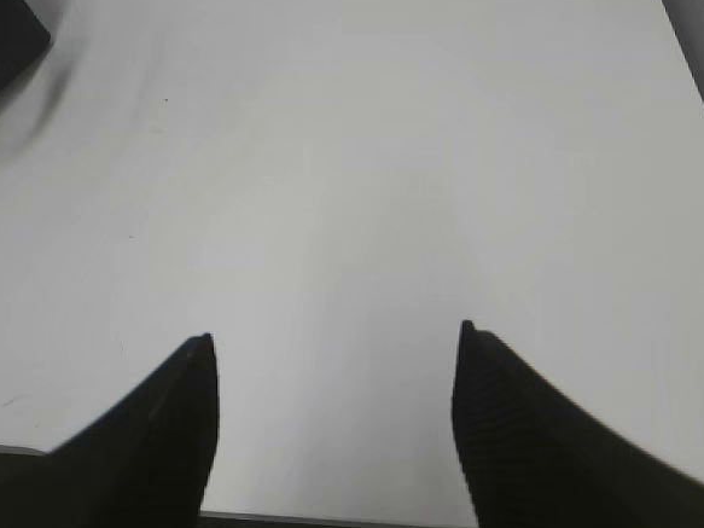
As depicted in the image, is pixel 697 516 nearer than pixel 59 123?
Yes

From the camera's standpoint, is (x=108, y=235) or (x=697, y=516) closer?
(x=697, y=516)

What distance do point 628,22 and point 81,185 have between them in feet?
1.61

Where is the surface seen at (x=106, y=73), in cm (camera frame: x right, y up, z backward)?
(-20.3, 15.8, -48.9)

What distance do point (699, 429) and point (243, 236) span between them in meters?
0.30

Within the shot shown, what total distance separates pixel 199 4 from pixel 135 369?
1.185ft

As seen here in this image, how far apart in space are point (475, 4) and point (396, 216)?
0.876 ft

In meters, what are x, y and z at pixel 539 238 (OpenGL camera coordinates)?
(0.128, 0.017, -0.408)

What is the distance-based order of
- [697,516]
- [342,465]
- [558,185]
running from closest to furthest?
[697,516] → [342,465] → [558,185]

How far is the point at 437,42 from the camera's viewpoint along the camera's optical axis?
523mm

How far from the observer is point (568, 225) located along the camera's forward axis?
1.358 ft

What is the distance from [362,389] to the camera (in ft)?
1.14

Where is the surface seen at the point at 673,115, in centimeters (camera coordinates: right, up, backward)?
(25.5, 11.8, -47.5)

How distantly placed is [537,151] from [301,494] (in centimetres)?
29.9

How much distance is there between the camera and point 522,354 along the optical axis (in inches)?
14.20

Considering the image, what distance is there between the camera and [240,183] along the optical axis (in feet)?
1.41

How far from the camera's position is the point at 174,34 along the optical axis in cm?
52.0

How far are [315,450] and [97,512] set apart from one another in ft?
0.90

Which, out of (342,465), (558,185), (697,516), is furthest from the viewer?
(558,185)

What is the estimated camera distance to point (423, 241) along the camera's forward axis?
1.330ft

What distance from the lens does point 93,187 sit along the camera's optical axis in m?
0.42

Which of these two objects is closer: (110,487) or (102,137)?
(110,487)

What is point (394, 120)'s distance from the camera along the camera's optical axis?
0.47 metres
